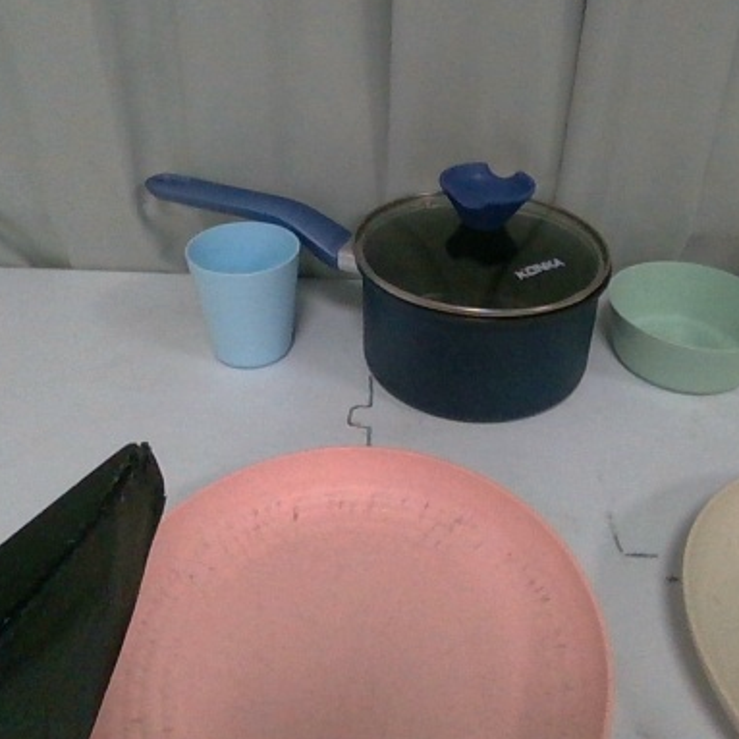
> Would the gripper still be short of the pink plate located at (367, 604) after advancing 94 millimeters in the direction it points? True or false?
true
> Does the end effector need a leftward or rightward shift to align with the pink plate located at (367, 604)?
left
